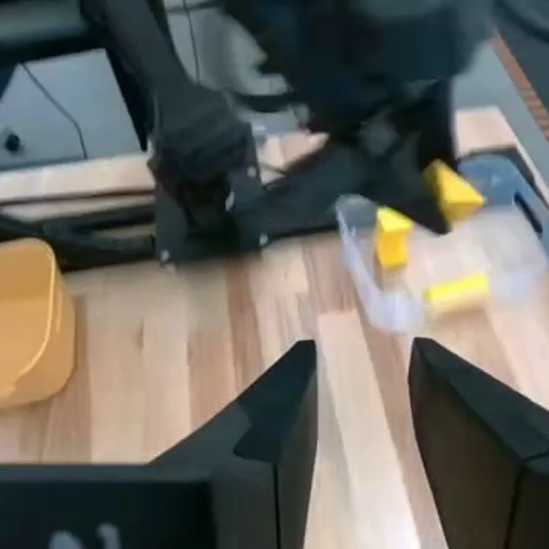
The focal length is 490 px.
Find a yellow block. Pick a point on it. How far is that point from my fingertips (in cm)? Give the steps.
Where the fingertips would meet: pixel (367, 362), depth ≈ 10.9 cm
Yellow block: pixel (461, 200), depth ≈ 29.4 cm
Forward = object depth − fingertip depth = 29.4 − 10.9 = 18.5 cm
Right of the fingertips ≈ 7.4 cm
Down from the fingertips ≈ -6.5 cm
Distance = √(forward² + right² + down²) = √(18.5² + 7.4² + (-6.5)²) = 21.0 cm
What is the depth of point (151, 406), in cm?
46.2
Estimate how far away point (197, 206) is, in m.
0.522
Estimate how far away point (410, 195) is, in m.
0.286
